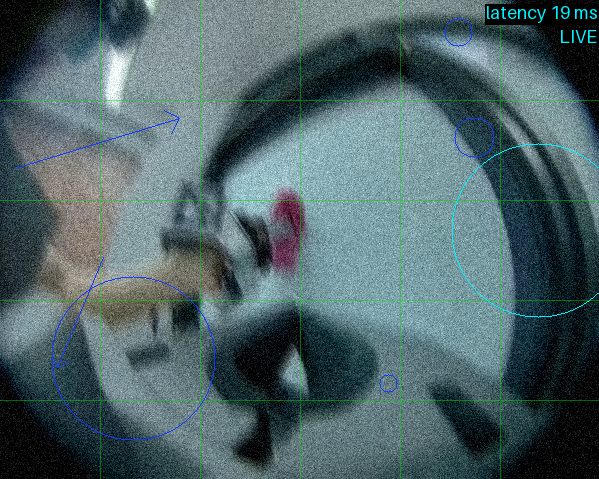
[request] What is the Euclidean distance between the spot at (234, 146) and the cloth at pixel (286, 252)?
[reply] Roughly 0.549m.
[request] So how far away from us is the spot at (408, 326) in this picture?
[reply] 0.137m or so.
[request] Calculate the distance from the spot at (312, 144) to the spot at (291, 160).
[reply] I'd say 0.070m.
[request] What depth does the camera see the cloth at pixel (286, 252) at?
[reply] 0.240m, roughly.
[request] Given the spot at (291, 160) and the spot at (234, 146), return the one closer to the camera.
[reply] It looks like the spot at (291, 160) is nearer.
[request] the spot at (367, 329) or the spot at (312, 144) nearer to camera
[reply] The closer one is the spot at (367, 329).
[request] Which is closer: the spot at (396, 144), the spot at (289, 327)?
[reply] The spot at (289, 327) is nearer.
